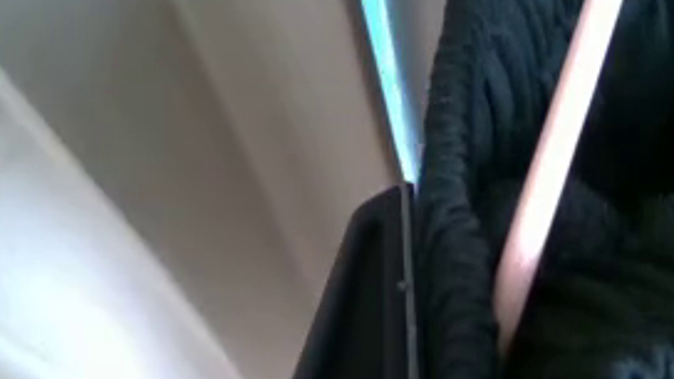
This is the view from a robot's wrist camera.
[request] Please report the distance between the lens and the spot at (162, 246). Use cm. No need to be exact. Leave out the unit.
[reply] 70
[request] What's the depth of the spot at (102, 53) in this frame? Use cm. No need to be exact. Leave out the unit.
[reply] 52
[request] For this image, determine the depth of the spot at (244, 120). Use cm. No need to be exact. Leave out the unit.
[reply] 61
